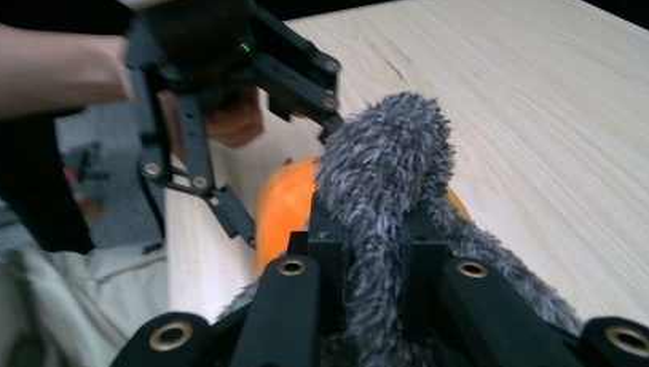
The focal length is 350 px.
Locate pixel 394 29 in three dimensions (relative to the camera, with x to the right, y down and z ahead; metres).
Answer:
(0.096, -0.211, 0.474)

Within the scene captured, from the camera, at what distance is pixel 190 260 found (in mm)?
250

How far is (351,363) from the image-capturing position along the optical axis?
73mm

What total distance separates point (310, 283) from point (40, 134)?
434 mm

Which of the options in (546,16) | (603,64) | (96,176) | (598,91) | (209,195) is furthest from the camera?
(96,176)

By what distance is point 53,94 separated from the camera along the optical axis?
26.6cm

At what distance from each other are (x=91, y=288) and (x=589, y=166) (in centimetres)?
47.3

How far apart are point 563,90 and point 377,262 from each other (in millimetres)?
398

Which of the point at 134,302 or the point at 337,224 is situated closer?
the point at 337,224

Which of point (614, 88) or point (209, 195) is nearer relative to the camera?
point (209, 195)

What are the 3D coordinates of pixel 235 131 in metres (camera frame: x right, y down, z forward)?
(-0.058, -0.034, 0.227)

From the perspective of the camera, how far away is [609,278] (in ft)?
0.740

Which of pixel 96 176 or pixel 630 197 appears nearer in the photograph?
pixel 630 197

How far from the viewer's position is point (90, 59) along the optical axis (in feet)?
0.798

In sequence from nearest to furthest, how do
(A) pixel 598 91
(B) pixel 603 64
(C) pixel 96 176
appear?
(A) pixel 598 91 < (B) pixel 603 64 < (C) pixel 96 176

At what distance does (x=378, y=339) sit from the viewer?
7.1cm

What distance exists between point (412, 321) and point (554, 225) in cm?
23.6

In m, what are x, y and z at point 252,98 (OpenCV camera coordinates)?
(-0.046, -0.054, 0.221)

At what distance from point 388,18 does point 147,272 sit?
1.483ft

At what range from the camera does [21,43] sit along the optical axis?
0.820 ft

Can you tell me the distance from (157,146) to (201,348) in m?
0.133

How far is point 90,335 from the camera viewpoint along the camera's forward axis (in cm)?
29.4

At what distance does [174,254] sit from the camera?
0.833 feet
